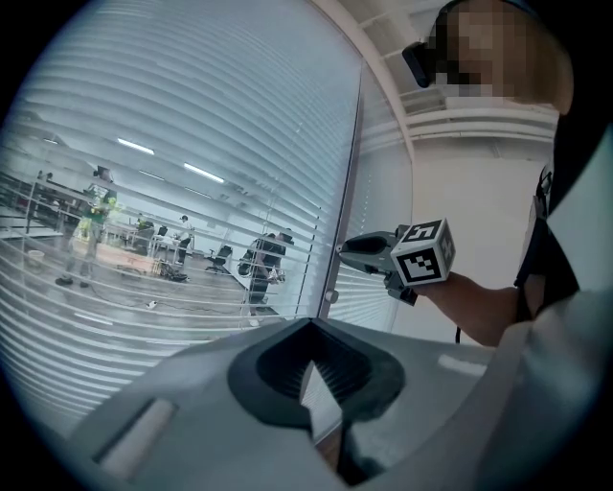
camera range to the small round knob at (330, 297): 32.0 cm
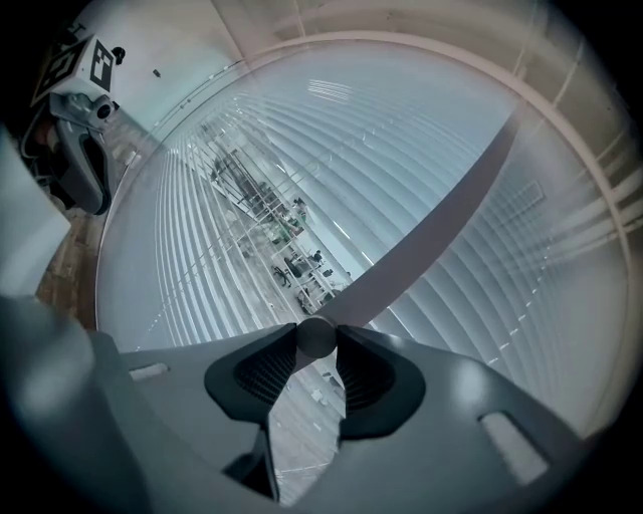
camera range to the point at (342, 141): 21.3 cm
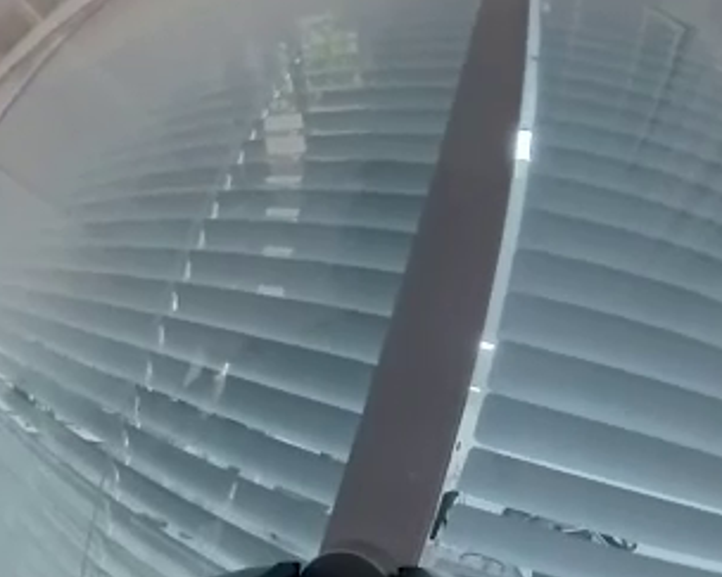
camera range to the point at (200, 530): 14.1 cm
